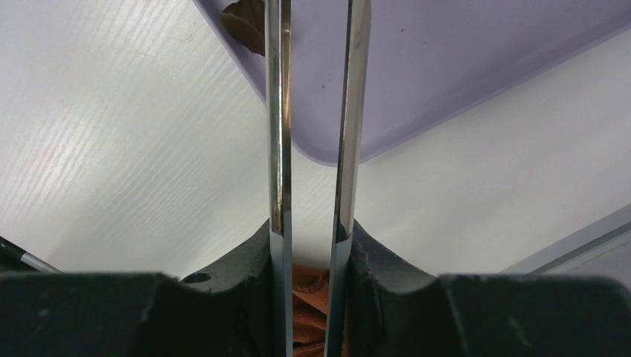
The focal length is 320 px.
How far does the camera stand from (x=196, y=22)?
180 mm

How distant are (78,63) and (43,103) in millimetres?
43

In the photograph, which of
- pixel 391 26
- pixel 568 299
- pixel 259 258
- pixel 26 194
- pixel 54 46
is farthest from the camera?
pixel 26 194

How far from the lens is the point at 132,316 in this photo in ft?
0.103

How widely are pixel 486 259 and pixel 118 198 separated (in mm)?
287

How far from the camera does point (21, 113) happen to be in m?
0.217

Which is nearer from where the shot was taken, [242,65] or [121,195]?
[242,65]

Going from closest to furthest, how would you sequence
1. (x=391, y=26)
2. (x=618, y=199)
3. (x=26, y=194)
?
1. (x=391, y=26)
2. (x=618, y=199)
3. (x=26, y=194)

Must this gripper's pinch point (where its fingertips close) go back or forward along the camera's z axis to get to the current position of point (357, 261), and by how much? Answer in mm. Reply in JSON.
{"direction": "back", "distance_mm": 63}

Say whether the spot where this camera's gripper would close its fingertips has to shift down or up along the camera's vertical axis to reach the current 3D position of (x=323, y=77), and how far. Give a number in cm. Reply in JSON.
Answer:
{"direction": "up", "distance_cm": 7.6}

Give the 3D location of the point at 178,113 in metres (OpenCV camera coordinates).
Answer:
(-0.088, -0.043, 0.208)

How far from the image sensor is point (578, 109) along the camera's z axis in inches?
7.35

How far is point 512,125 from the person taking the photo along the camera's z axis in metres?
0.194

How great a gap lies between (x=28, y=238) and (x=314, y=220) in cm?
24.9

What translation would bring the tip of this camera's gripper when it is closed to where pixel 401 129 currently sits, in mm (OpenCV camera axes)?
(55, -47, 48)

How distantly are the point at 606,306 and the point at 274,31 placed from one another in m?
0.077

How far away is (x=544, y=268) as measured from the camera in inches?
10.43

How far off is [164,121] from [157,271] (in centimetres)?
14.3

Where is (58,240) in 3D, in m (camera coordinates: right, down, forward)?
(-0.219, 0.052, 0.273)

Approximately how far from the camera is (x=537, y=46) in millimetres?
171

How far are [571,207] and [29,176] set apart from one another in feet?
1.293

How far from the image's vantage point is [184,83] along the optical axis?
0.198 meters

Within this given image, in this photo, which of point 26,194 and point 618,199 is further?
point 26,194

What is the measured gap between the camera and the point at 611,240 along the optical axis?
0.243 meters

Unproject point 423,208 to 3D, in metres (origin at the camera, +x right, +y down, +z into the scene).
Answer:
(0.078, 0.021, 0.228)

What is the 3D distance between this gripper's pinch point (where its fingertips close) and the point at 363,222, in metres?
0.098
